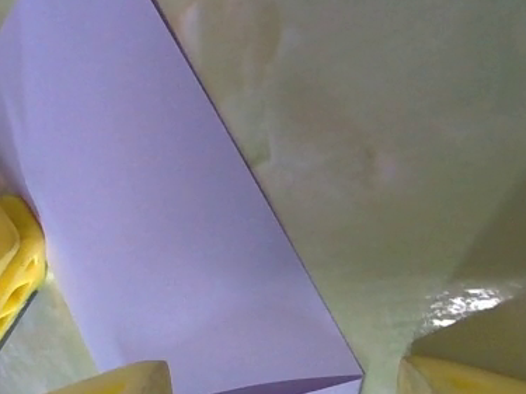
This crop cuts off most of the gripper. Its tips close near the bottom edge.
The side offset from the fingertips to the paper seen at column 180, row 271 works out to 2.3 centimetres to the left.
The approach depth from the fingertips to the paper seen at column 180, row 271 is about 3.2 centimetres.
